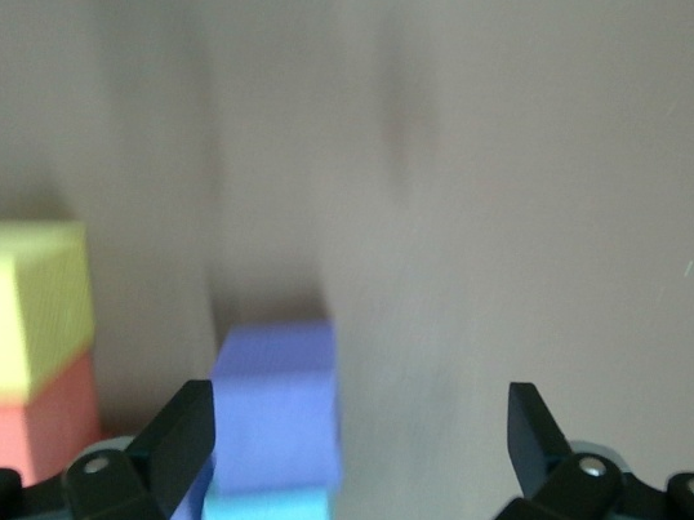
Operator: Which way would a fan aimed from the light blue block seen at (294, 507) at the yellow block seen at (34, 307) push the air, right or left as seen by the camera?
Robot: Left
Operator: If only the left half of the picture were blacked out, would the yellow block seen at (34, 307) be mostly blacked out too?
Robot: Yes
